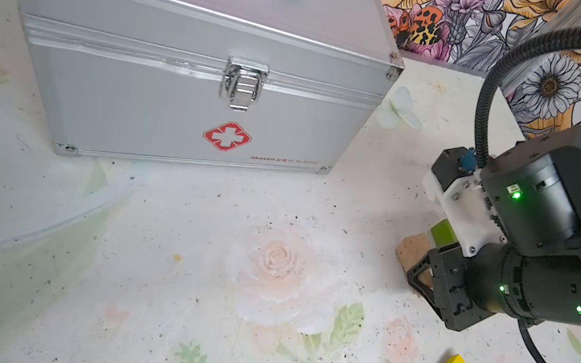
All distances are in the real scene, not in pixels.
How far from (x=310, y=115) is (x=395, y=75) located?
0.082 m

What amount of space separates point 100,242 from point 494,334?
429 mm

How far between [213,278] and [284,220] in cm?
9.0

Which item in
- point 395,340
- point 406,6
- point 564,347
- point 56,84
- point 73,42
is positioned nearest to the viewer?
point 73,42

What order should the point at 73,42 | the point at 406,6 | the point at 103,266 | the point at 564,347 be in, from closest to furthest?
the point at 73,42
the point at 103,266
the point at 564,347
the point at 406,6

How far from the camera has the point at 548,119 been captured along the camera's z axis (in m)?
0.687

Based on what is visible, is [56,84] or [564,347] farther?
[564,347]

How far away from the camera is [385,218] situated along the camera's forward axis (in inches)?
16.79

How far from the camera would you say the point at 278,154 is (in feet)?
1.253

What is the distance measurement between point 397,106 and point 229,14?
35.9 cm

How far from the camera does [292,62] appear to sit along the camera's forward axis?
0.935ft

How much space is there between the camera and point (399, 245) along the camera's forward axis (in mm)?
410

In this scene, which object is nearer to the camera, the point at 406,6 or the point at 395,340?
the point at 395,340

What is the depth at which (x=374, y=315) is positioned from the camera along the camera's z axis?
356 millimetres

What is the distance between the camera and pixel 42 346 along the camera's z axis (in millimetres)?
269

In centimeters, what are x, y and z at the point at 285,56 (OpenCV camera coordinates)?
(0.0, -8.5, 28.1)

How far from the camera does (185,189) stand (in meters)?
0.361

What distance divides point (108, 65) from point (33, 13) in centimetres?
4.2

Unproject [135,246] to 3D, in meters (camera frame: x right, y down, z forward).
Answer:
(-0.122, 0.052, 0.321)

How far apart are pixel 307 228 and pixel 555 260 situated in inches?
9.27

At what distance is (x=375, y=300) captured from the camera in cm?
36.5

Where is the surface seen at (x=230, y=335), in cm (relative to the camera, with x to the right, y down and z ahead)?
(-4.8, 12.1, 30.6)

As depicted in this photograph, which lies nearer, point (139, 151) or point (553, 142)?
point (553, 142)
